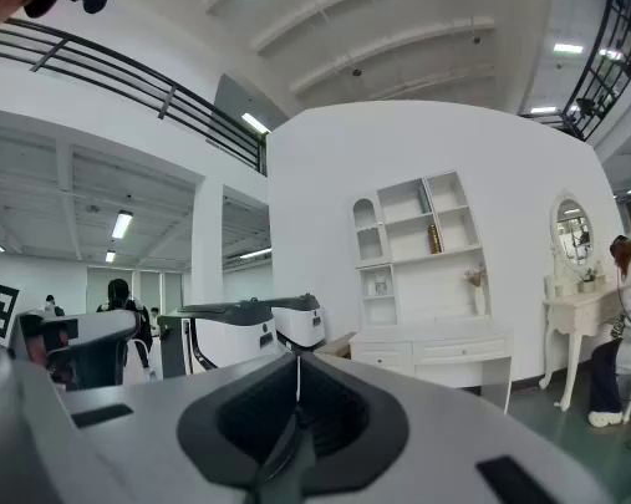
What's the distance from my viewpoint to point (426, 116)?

5.3 ft

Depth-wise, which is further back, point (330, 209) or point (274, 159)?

point (274, 159)

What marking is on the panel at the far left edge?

A black and white square pattern

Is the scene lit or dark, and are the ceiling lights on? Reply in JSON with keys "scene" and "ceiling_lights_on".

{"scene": "lit", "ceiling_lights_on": true}

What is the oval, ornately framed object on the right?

It is a mirror on a white dressing table.

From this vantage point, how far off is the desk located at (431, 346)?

3.1 ft

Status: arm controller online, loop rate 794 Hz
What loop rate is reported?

794 Hz

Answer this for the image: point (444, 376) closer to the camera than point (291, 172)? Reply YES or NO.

YES

